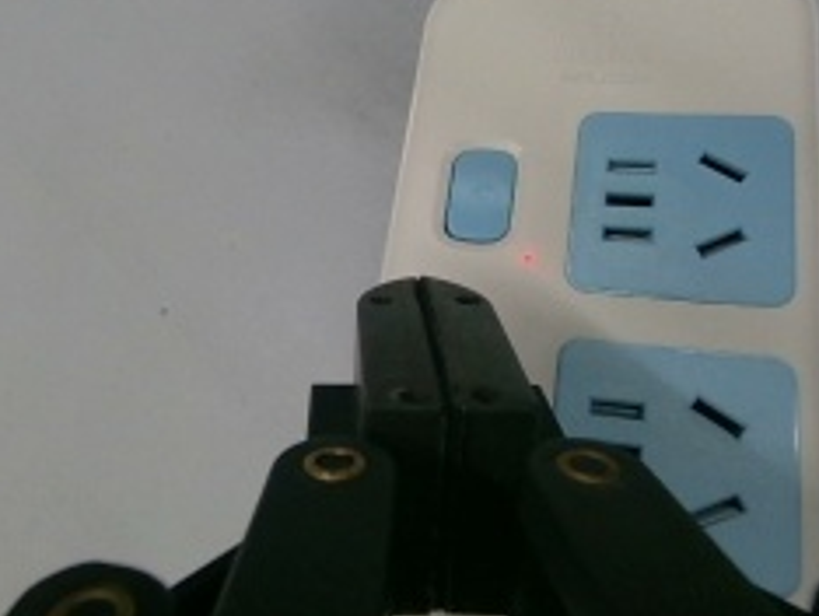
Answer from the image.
Q1. If the white casing located at (554, 47) were pushed directly toward the centre of the photo, which way would it move in the image, right or left?
A1. left

Q2. If you average the pixel positions of the blue switch located at (481, 187) and the power strip located at (610, 187), is the result to the left or right of the power strip located at (610, 187)?
A2. left

Q3. If an outpainting tool extended the scene outward past the power strip located at (610, 187), away from the blue switch located at (481, 187), which border would grow, right or left?
A3. right

